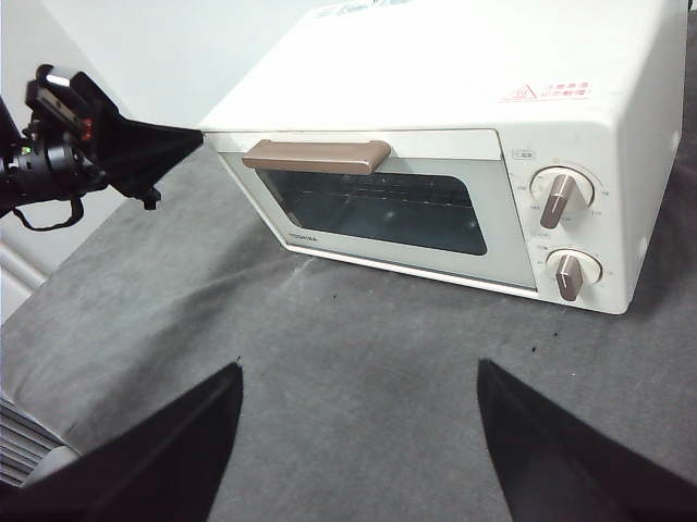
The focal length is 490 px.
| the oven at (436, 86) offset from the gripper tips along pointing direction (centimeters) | 25.0 |
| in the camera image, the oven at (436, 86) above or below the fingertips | above |
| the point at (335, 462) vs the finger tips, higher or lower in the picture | lower |
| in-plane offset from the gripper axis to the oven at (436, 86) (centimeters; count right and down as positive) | (5.3, -6.1) |
